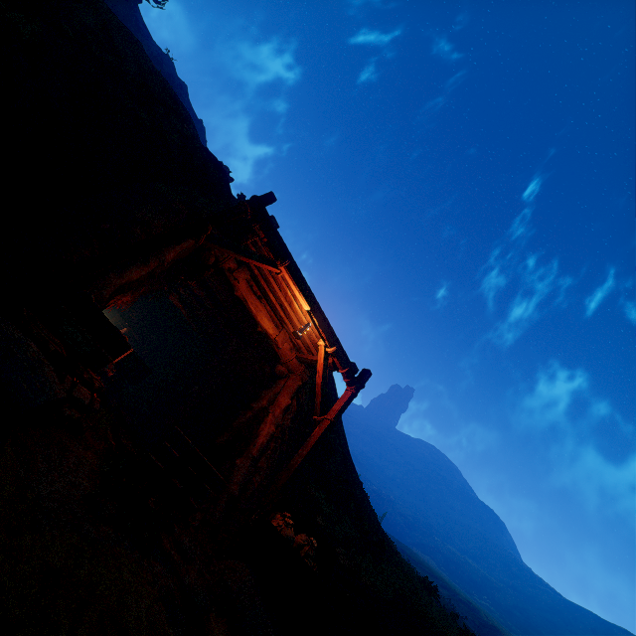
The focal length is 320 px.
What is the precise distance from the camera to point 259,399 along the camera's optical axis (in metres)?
9.09

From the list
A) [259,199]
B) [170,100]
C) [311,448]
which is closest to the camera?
[259,199]

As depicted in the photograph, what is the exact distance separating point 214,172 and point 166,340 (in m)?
13.2

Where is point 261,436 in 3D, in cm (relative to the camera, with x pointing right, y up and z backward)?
(-135, -286, -765)

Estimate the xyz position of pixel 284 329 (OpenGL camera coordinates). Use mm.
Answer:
(-963, -330, -9195)

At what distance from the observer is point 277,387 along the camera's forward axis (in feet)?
30.8

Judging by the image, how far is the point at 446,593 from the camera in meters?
46.9

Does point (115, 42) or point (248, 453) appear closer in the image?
point (248, 453)

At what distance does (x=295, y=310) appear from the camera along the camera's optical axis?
26.3 feet

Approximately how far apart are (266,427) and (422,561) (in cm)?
7345

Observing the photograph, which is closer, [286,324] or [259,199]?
[259,199]

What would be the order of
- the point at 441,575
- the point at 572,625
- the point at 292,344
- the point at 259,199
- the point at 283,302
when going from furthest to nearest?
the point at 572,625, the point at 441,575, the point at 292,344, the point at 283,302, the point at 259,199

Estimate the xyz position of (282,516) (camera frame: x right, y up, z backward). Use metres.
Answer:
(-0.64, -3.62, -5.81)

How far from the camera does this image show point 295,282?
666 cm

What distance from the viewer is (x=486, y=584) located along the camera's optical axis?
75.9 metres

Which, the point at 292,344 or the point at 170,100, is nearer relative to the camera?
the point at 292,344

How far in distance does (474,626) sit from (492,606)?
40.0m

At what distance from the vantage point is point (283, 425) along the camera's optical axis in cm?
846

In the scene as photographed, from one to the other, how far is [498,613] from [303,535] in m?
93.3

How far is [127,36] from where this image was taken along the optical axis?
10.1m

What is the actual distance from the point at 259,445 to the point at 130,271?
4.67m

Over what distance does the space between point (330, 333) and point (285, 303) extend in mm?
1680

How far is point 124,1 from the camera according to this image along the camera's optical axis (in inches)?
1086
